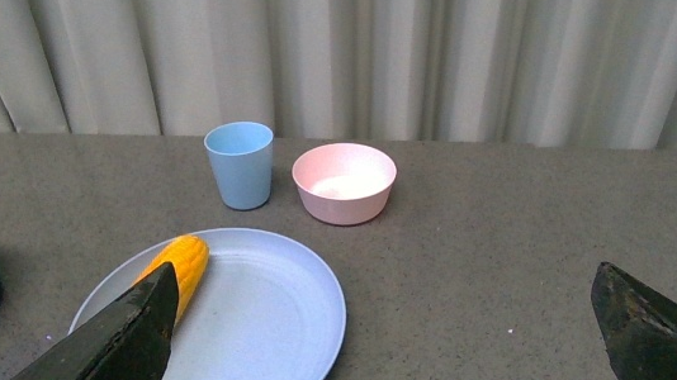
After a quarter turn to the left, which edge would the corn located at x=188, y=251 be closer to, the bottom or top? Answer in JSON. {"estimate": "bottom"}
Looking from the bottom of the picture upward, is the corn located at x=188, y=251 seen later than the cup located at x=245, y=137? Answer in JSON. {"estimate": "no"}
